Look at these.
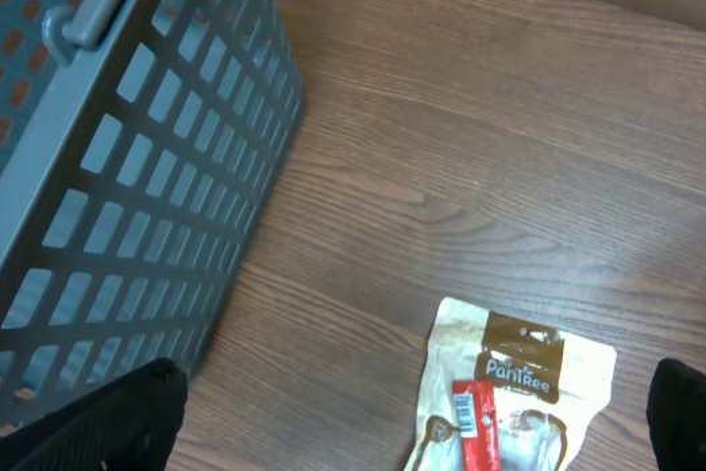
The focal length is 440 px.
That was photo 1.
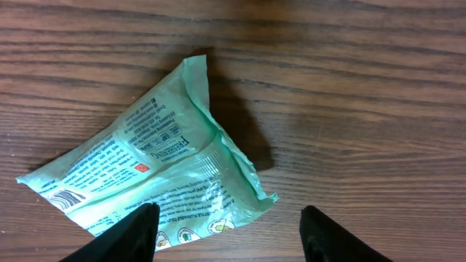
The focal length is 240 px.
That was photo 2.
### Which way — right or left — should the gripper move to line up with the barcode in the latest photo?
left

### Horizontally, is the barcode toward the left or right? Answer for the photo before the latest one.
right

